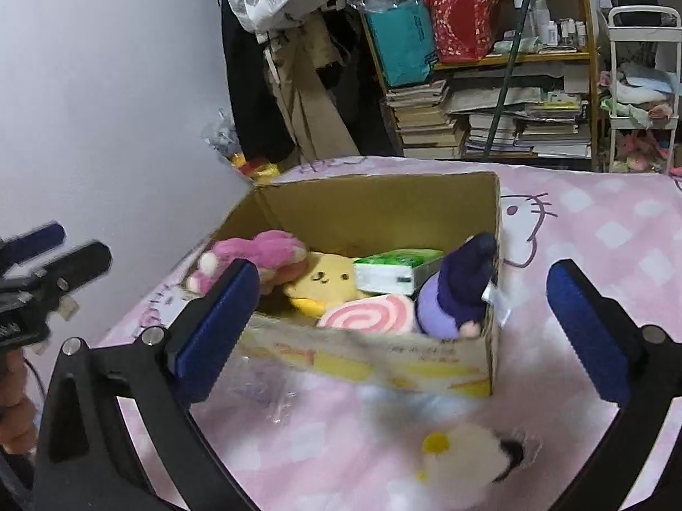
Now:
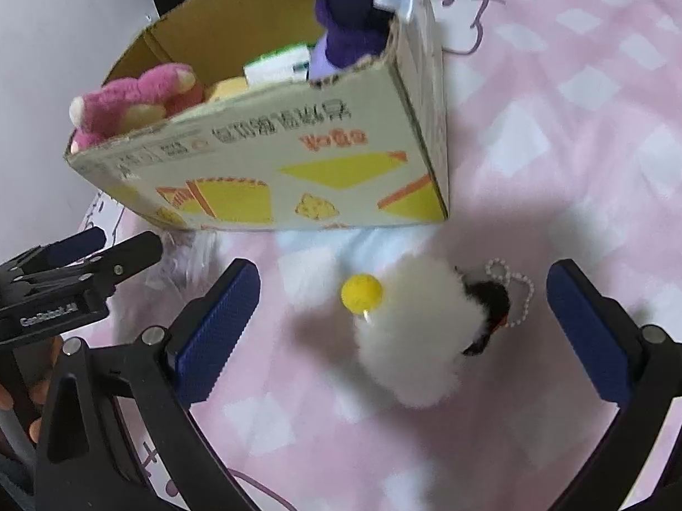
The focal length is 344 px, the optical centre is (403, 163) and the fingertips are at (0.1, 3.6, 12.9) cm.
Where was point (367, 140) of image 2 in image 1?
[458, 362]
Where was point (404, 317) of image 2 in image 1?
[461, 461]
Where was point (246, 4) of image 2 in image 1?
[354, 201]
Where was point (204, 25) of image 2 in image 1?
[311, 203]
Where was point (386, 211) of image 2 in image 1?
[452, 389]
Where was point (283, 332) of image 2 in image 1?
[360, 454]
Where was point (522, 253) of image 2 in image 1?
[539, 422]
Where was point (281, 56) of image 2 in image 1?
[388, 267]
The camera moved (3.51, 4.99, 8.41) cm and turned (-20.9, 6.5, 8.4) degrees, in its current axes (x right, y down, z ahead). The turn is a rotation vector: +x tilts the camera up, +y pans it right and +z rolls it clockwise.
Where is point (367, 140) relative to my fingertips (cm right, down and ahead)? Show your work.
In image 1: (458, 362)
Lens distortion: too large to triangulate
Estimated depth: about 12.2 cm
Right of the camera = (x - centre x) * depth / focal length = (367 - 403) * 12.2 / 344 = -1.3 cm
Down from the camera = (y - centre y) * depth / focal length = (140 - 163) * 12.2 / 344 = -0.8 cm
From the fingertips = (right, down, depth) - fingertips = (-1.3, -0.8, 12.2) - (0.1, 3.6, 12.9) = (-1.4, -4.4, -0.7) cm
Between the fingers? no
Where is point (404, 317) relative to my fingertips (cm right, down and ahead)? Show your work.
In image 1: (461, 461)
Lens distortion: too large to triangulate
Estimated depth: about 11.0 cm
Right of the camera: about 0.0 cm
Down from the camera: about 5.3 cm
From the fingertips = (right, down, depth) - fingertips = (0.0, 5.3, 11.0) - (0.1, 3.6, 12.9) = (-0.1, 1.7, -1.9) cm
Between the fingers? maybe
